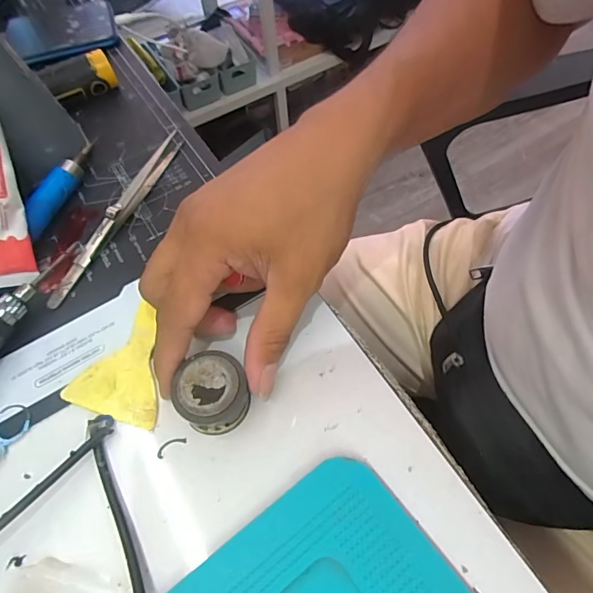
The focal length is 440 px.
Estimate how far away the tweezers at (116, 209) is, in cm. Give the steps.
Edges: (179, 135), (47, 303)
Real size across the line of sight ≈ 14.7 cm
Size in the image = sqrt((179 - 47)^2 + (303 - 135)^2) = 214 px
Distance = focal length * real size / size in the image = 440 * 14.7 / 214 = 30.2 cm
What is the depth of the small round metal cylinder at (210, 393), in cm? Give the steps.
Edges: (210, 350), (210, 435)
Real size across the line of sight ≈ 4.5 cm
Size in the image = 435 - 350 = 85 px
Distance = focal length * real size / size in the image = 440 * 4.5 / 85 = 23.3 cm
